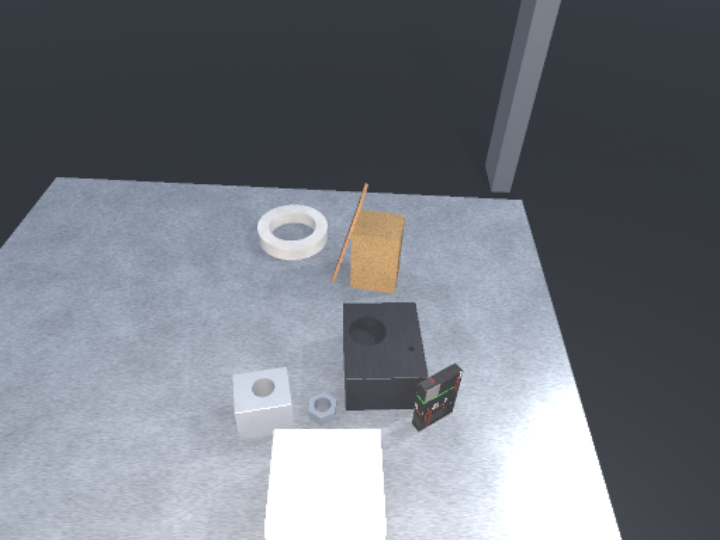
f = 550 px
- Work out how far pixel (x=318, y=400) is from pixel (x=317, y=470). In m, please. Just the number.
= 0.134
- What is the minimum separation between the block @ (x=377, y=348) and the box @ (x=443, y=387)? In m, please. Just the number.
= 0.010
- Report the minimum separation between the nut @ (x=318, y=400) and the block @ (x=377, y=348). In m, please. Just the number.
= 0.011
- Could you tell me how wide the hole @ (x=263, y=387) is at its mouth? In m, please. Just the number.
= 0.026
